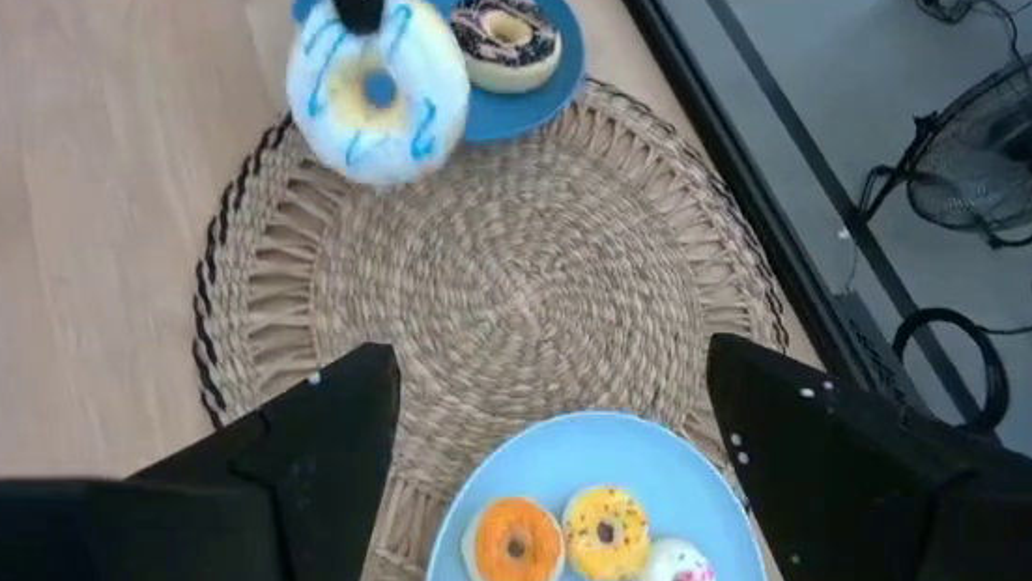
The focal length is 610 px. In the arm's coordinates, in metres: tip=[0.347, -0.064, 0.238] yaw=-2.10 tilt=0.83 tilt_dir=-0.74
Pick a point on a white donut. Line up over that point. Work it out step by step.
White donut: at (376, 141)
Where the gripper would land: (415, 481)
Gap right in the image ≈ -0.038 m
Gap up in the image ≈ 0.126 m
Image right, in the arm's axes = (cos(yaw), sin(yaw)) = (cos(-2.10), sin(-2.10)) = (-0.505, -0.863)
Image up, in the arm's axes = (-sin(yaw), cos(yaw)) = (0.863, -0.505)
Move = gap right · image right + gap up · image up = -0.038 · (-0.505, -0.863) + 0.126 · (0.863, -0.505) = (0.128, -0.031) m
Target = tip + move = (0.347, -0.064) + (0.128, -0.031) = (0.475, -0.095) m
Length of the move = √(0.128² + (-0.031)²) = 0.132 m
Lined up before moving (within 0.02 m)? 0.132 ≥ 0.02, so no
